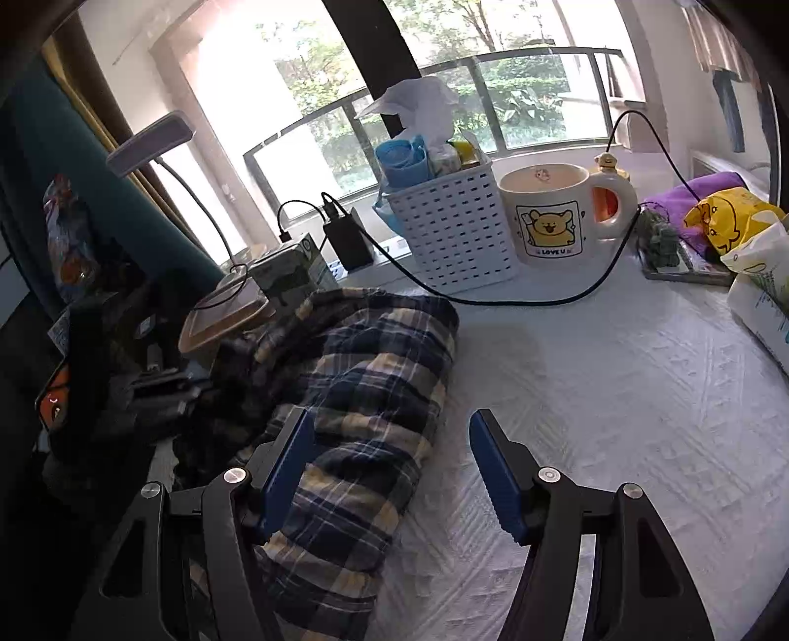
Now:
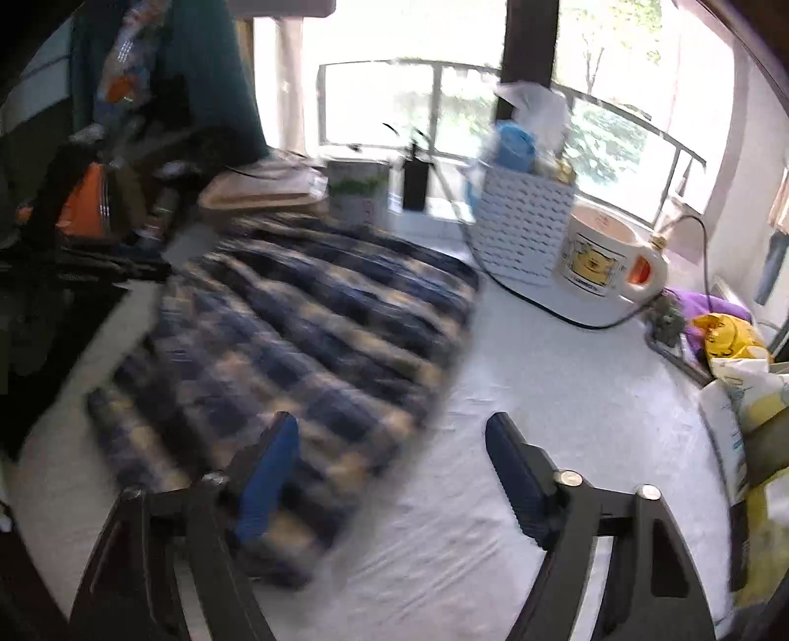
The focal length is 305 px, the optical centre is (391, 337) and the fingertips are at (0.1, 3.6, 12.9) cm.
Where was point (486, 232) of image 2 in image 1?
[427, 258]
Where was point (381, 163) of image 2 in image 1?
[293, 248]
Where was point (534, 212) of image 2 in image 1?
[460, 213]
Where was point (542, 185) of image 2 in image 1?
[451, 182]
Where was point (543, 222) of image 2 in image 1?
[475, 216]
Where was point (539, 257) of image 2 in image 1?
[492, 252]
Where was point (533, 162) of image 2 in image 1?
[430, 164]
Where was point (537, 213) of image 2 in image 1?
[463, 212]
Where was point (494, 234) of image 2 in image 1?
[435, 255]
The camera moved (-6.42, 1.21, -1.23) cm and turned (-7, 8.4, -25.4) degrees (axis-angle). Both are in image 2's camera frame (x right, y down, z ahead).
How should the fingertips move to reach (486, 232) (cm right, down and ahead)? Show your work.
Match in image 1: (427, 258)
Lens distortion: too large to triangulate
Depth ≈ 28.3 cm
Right of the camera ≈ 9.6 cm
Down from the camera ≈ -10.5 cm
From the fingertips = (right, down, depth) - fingertips = (9.6, -10.5, 28.3) - (0.1, 3.6, 12.9) = (9.5, -14.1, 15.4) cm
Is that point where the fingertips would close? no
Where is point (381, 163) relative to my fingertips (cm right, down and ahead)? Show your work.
Match in image 1: (293, 248)
Lens distortion: large, but it mostly cancels out here
Corrected for the turn = (293, 248) rotated by (7, -8.4, 25.4) degrees = (298, 153)
Disparity in x = 298 - 381 = -83 px
Pixels from centre = 298 - 391 = -93 px
Depth = (focal length · move right - pixels from centre · move ahead) / disparity = (305 · (-6.42) - (-93) · (-1.23)) / (-83) = (-1958.1 - 114.39) / (-83) = -2072.49 / (-83) = 25.0 cm
Right of the camera ≈ -0.9 cm
Down from the camera ≈ -16.2 cm
From the fingertips = (right, down, depth) - fingertips = (-0.9, -16.2, 25.0) - (0.1, 3.6, 12.9) = (-1.0, -19.8, 12.1) cm
Is that point where the fingertips would close? no
